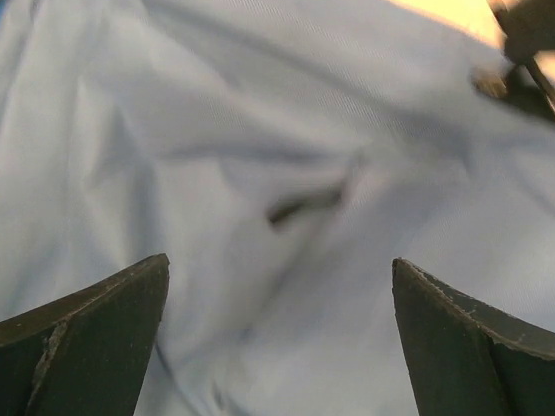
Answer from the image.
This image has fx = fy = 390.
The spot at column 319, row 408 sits 24.3 cm from the camera.
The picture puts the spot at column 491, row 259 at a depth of 21.3 cm.
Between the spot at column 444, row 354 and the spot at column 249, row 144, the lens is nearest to the spot at column 444, row 354.
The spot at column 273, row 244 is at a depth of 21.5 cm.
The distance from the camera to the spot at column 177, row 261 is 23.1 cm.
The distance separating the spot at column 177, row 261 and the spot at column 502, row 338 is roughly 18.7 cm.
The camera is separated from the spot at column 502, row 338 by 7.5 cm.
